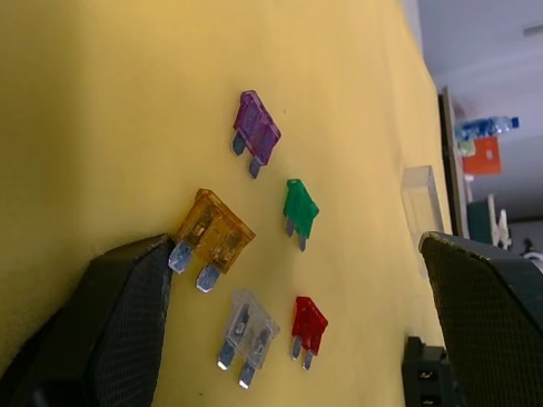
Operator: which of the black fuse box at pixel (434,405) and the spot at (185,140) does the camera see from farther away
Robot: black fuse box at pixel (434,405)
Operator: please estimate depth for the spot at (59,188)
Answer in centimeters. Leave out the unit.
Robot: 7.1
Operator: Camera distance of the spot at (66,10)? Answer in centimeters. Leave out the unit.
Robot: 7.7
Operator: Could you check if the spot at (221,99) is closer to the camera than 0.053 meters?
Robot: No
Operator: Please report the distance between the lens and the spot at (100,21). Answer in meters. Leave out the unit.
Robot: 0.084
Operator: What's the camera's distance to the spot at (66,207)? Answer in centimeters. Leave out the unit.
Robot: 7.1
